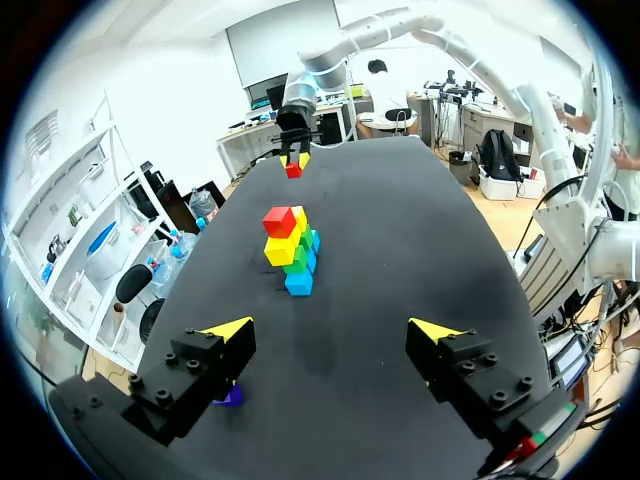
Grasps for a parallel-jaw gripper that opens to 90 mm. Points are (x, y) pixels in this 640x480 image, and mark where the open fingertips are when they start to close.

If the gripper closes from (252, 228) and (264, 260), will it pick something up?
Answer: No

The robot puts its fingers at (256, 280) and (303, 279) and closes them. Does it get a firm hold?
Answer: No

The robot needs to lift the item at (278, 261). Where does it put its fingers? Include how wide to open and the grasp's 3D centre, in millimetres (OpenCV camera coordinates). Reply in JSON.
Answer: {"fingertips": [[256, 240], [307, 217]], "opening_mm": 80, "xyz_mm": [-66, -22, 289]}

